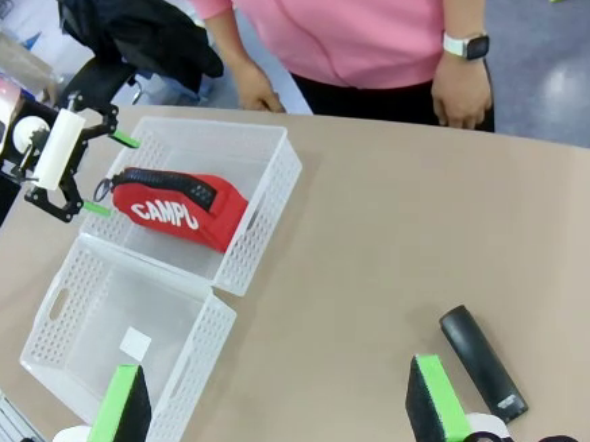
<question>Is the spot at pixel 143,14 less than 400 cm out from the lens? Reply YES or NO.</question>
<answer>YES</answer>
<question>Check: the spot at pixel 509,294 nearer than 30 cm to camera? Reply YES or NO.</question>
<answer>NO</answer>
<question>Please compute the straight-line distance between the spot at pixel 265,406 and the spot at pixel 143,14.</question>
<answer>191.8 cm</answer>
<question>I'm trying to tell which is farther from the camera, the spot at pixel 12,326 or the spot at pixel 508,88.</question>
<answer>the spot at pixel 508,88</answer>
